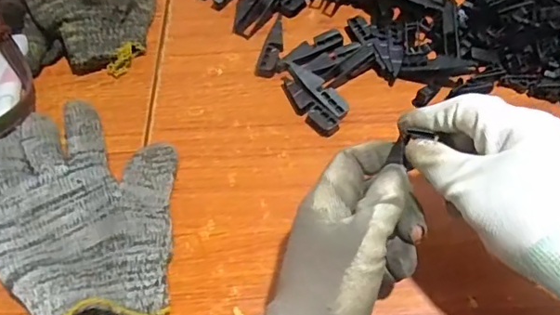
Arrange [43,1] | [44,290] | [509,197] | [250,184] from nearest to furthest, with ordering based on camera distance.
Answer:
1. [509,197]
2. [44,290]
3. [250,184]
4. [43,1]

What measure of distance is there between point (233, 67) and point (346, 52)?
0.102 meters

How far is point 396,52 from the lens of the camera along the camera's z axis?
45.3cm

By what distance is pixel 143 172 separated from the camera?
40.6 centimetres

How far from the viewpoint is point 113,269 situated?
0.371m

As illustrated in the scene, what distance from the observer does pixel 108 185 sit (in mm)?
394

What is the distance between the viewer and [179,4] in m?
0.516

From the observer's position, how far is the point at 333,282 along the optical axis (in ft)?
0.928

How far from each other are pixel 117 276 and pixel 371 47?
10.93 inches

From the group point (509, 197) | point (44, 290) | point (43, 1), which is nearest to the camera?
point (509, 197)

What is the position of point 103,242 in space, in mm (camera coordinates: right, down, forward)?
(-128, 62, 382)

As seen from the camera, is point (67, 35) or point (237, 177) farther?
point (67, 35)

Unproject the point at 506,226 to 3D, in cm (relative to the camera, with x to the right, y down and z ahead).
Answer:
(11.6, 3.5, 26.3)

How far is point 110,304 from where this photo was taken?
348 millimetres

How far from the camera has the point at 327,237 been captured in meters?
0.295

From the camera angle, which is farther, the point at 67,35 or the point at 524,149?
the point at 67,35

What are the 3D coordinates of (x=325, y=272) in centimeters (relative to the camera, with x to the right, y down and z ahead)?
(2.5, 6.3, 28.7)

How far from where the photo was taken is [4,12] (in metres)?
0.462

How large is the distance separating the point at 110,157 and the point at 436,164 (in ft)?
0.861

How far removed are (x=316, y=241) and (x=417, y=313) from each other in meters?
0.108

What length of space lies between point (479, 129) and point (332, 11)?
0.836ft

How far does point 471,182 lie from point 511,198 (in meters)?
0.023

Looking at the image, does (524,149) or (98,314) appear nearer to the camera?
(524,149)
